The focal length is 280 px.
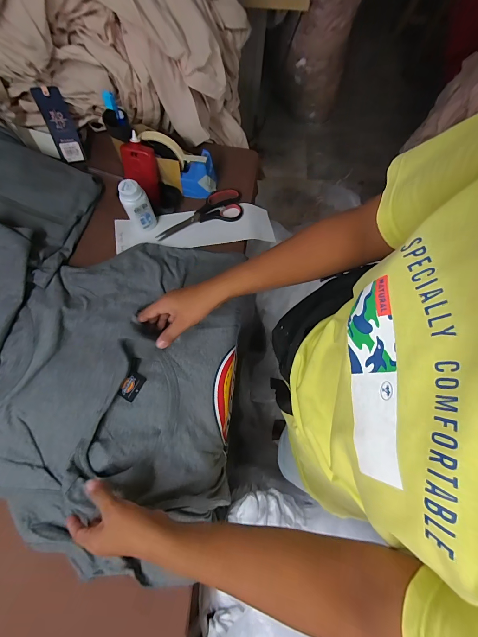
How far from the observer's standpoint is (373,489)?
0.201 m

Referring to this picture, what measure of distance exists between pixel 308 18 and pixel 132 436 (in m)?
1.684

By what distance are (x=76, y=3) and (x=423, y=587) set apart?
0.755 metres

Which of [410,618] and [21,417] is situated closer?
[410,618]

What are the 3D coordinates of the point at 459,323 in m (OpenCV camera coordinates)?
(0.140, 0.003, 0.178)

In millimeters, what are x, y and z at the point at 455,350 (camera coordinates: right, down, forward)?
(136, 20, 177)

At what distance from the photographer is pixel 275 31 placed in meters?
1.209

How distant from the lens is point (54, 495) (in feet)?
1.318

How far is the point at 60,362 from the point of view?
461mm

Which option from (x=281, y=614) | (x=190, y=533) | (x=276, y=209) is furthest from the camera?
(x=276, y=209)

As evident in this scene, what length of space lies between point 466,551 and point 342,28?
1817 millimetres

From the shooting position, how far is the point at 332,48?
1.317 metres

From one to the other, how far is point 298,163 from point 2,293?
164.5cm

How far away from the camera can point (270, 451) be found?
31.94 inches

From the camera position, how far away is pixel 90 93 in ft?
1.621

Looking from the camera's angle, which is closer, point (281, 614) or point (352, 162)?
point (281, 614)

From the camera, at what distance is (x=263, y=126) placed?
1.535 metres

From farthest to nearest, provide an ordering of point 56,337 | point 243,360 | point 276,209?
1. point 276,209
2. point 243,360
3. point 56,337

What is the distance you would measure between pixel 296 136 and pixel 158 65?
137.9 cm

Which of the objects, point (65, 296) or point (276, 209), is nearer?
point (65, 296)

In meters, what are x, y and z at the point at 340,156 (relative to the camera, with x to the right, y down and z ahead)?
(0.563, -0.895, 1.553)

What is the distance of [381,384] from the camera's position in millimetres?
212

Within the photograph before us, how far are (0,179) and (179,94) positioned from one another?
13.74 inches
